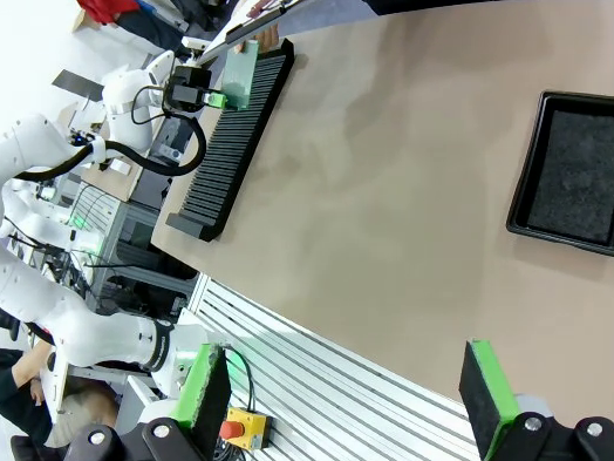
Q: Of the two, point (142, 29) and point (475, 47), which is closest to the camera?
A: Point (475, 47).
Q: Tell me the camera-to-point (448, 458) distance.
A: About 55.9cm.
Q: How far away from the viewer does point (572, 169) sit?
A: About 42.0cm.
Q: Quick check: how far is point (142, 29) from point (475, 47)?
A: About 336.3cm.
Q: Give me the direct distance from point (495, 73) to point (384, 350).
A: About 42.3cm.
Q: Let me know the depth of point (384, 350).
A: About 53.5cm.
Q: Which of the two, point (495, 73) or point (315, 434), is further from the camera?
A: Point (315, 434).
